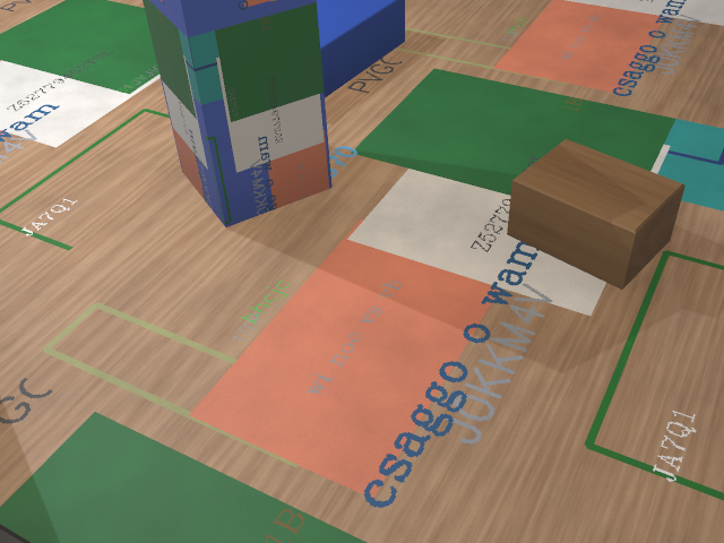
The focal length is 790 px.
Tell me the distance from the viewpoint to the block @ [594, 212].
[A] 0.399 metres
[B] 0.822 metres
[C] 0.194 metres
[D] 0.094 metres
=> [A]
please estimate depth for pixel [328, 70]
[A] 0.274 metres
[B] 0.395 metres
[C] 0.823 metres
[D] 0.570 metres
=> [D]
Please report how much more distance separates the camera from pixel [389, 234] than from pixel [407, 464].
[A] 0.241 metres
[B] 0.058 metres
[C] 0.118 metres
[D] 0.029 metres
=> [C]
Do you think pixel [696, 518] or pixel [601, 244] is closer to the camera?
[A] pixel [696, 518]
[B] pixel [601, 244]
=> [A]
